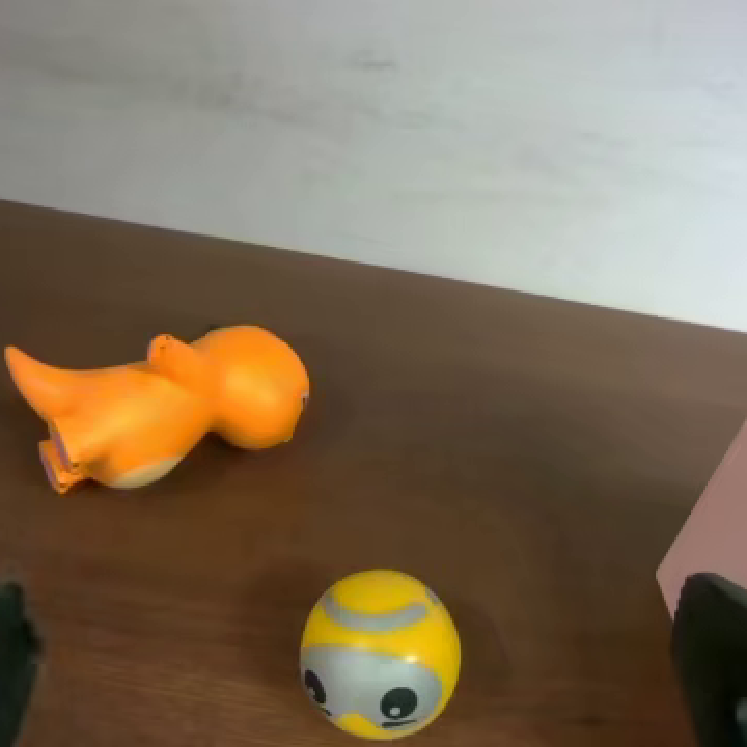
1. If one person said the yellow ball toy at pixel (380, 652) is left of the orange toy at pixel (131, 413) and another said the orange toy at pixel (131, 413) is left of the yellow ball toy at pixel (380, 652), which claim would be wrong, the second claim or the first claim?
the first claim
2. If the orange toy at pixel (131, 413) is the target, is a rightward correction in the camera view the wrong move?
yes
